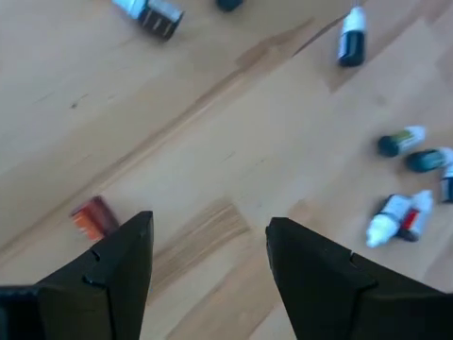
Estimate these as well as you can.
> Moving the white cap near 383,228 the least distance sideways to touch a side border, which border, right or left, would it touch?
right
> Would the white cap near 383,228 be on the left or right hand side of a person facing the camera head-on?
left
